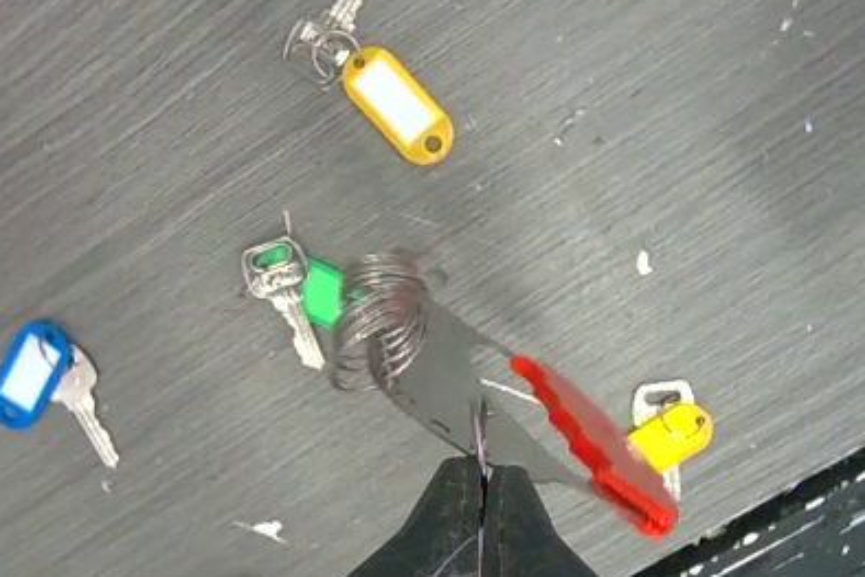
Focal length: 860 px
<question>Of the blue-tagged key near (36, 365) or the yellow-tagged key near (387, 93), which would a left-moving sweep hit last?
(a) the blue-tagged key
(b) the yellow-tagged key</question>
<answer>a</answer>
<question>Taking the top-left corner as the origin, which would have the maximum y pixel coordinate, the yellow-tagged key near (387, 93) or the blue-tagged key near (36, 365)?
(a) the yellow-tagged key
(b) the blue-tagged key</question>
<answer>b</answer>
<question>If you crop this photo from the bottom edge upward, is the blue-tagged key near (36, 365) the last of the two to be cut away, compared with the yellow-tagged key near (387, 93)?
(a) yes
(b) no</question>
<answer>b</answer>
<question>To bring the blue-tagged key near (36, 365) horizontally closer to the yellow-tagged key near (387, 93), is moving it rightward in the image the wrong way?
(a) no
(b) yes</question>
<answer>a</answer>
